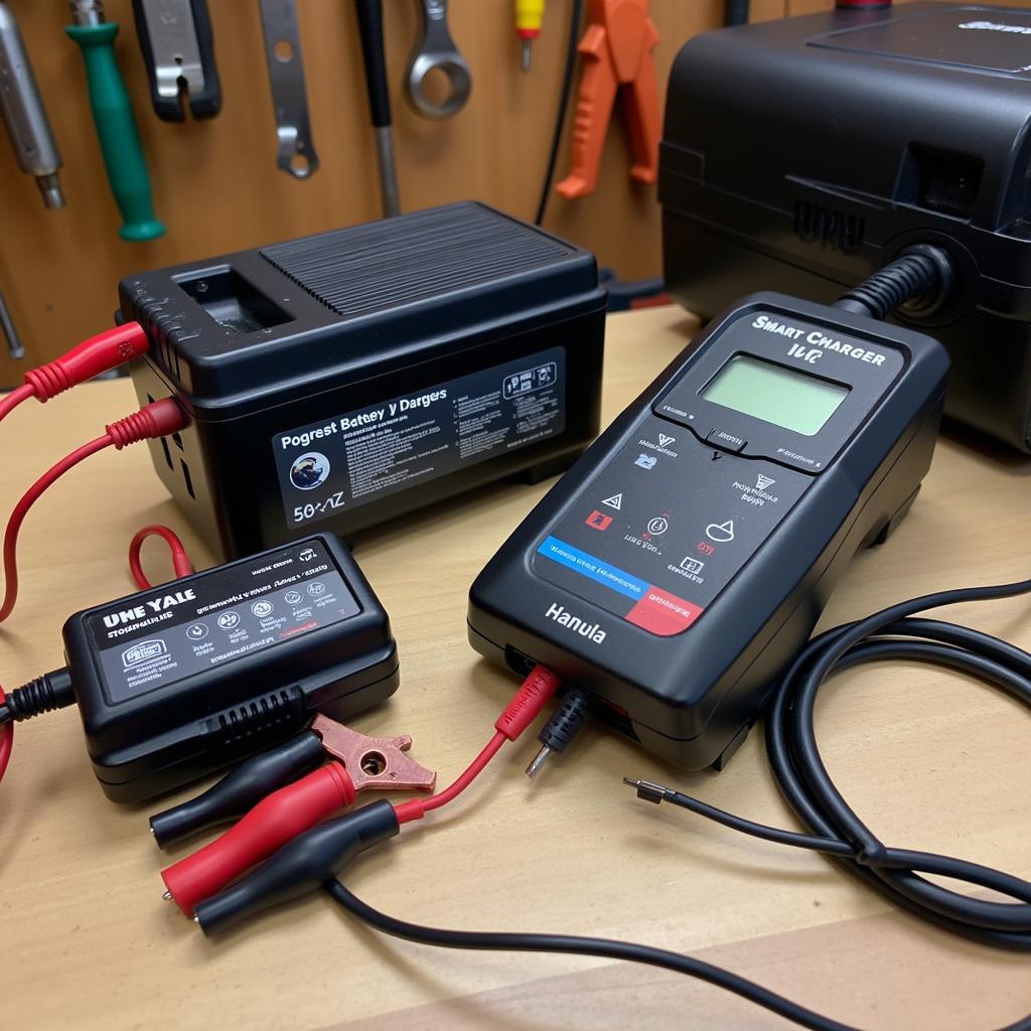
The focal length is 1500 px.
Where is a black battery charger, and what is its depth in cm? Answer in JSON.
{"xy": [717, 519], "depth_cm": 58.3}
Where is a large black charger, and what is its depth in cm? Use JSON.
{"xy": [367, 373], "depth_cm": 62.9}
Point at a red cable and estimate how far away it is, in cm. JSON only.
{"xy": [503, 734], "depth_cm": 56.8}
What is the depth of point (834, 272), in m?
0.742
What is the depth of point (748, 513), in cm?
58.0
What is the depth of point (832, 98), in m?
0.710
